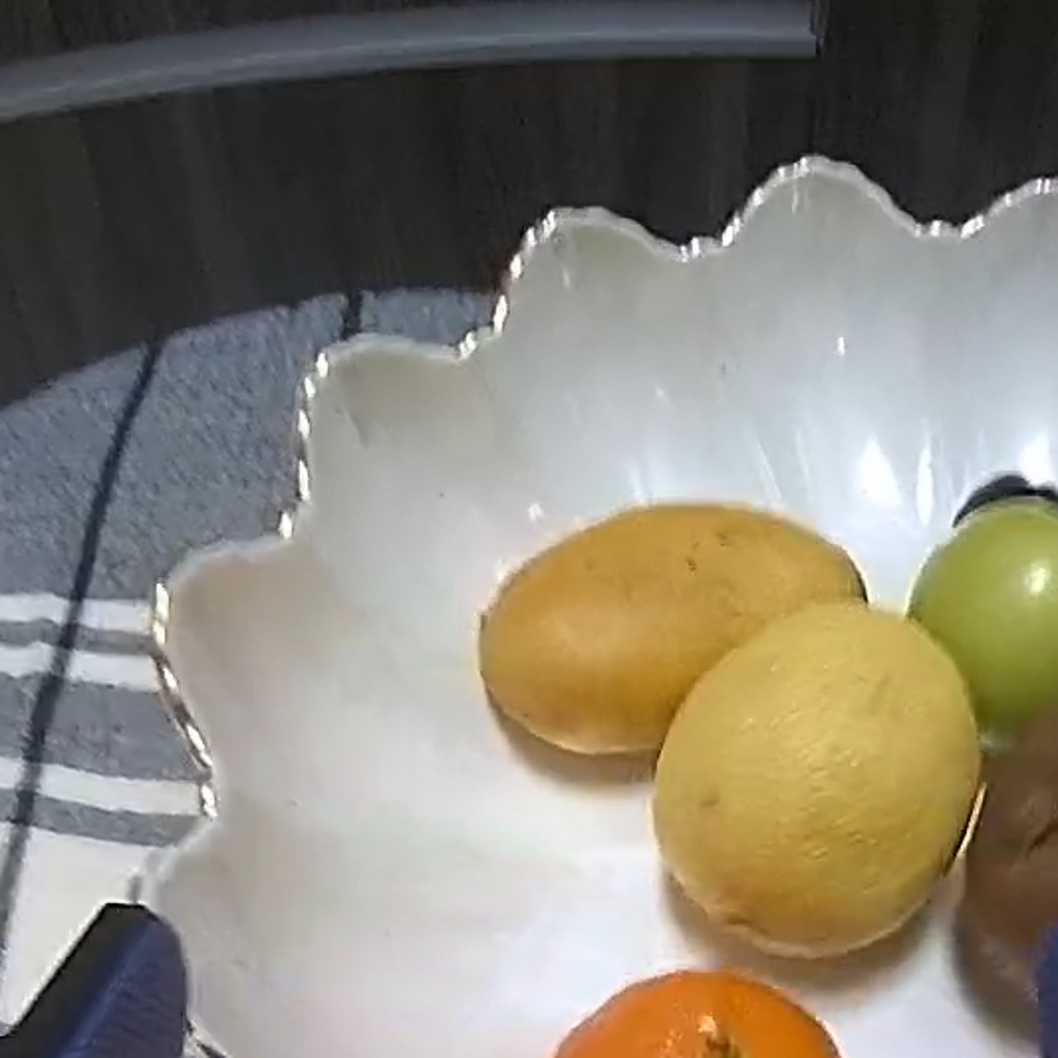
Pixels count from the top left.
Suppose an object were set at the exact midpoint of the lemon at 816,785 and the green plum at 1025,612. Would it show up left of the lemon at 816,785 in the image?
Answer:
no
To make the lemon at 816,785 bump the green plum at 1025,612 by a sideways shove, should the shove go rightward or leftward, as the camera sees it?
Answer:
rightward
